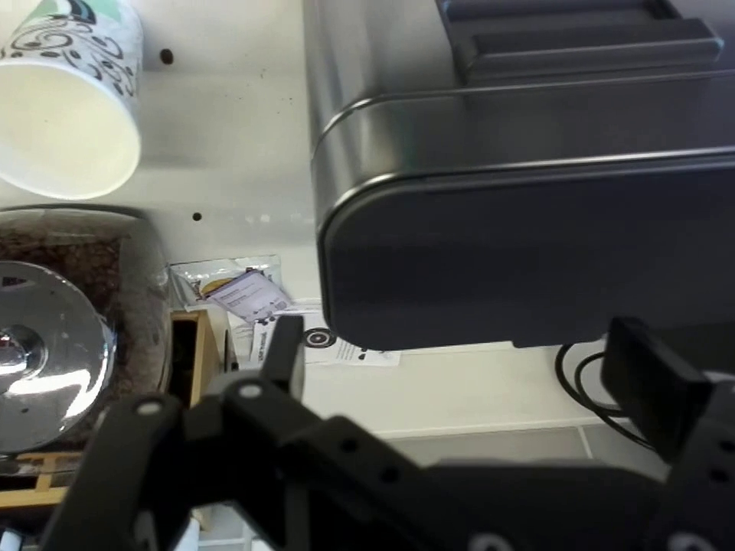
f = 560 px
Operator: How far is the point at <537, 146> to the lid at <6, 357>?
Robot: 0.353 meters.
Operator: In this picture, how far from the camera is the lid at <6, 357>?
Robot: 0.363 meters.
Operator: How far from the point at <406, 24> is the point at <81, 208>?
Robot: 0.338 meters.
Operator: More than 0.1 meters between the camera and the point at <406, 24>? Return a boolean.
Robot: True
